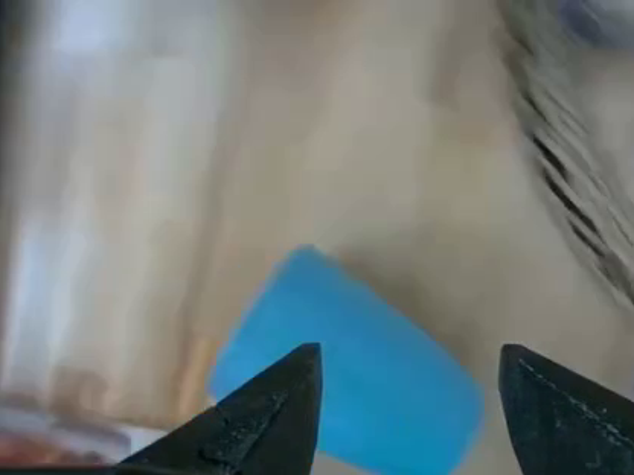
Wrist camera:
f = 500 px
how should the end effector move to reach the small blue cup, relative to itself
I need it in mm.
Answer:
17 millimetres left, 45 millimetres down, 72 millimetres forward
